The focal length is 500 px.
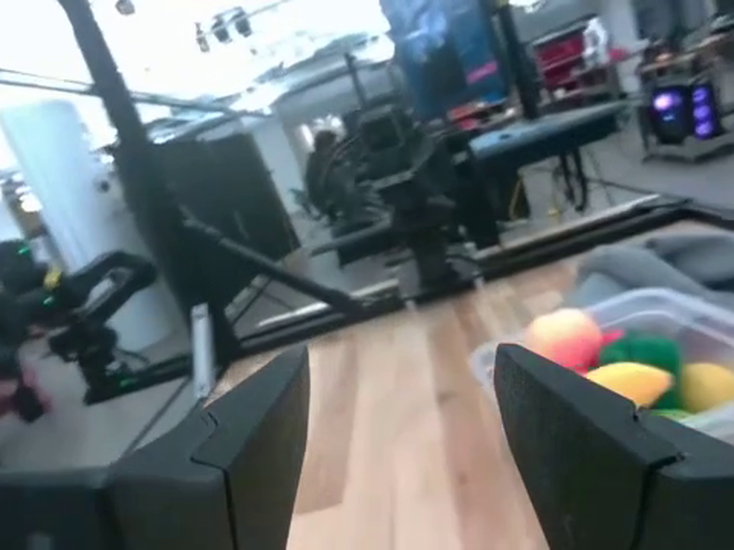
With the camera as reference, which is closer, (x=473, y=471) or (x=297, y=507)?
(x=473, y=471)

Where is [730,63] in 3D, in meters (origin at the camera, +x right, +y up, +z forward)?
(3.128, 1.826, 4.319)

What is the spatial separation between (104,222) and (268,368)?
449.5 cm

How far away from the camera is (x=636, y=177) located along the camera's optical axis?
425.8 cm

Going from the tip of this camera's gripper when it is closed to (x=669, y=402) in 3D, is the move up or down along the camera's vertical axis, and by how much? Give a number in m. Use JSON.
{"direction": "down", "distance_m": 0.058}

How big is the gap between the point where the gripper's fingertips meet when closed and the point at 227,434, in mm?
51

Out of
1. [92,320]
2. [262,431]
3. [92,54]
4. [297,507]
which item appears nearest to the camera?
[262,431]

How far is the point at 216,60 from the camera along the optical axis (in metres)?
4.640

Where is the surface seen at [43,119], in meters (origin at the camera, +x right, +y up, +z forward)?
(-2.519, 1.207, 3.781)

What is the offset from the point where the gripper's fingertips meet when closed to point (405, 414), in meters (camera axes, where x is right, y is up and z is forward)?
(0.030, -0.118, 0.377)

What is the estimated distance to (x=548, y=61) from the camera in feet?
16.081

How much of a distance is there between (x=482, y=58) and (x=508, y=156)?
0.721ft

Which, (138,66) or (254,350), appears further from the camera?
(138,66)

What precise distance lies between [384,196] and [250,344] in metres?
0.371

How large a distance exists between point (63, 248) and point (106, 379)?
11.590ft

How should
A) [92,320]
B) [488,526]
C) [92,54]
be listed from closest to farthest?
[488,526]
[92,54]
[92,320]

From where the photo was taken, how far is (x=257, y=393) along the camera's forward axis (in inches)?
3.15

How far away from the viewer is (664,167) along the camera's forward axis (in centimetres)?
431.9

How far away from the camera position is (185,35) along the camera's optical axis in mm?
4514

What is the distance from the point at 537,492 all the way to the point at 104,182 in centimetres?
465.2

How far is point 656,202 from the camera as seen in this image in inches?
30.67

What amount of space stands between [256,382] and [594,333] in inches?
13.11

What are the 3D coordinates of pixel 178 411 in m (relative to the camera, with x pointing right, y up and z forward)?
(-0.264, -0.191, 0.684)

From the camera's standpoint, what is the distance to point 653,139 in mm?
4665

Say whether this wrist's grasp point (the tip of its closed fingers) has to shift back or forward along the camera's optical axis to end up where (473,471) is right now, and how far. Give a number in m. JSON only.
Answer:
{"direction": "forward", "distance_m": 0.270}

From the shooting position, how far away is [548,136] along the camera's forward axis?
1114 mm

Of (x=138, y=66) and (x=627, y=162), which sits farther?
(x=627, y=162)
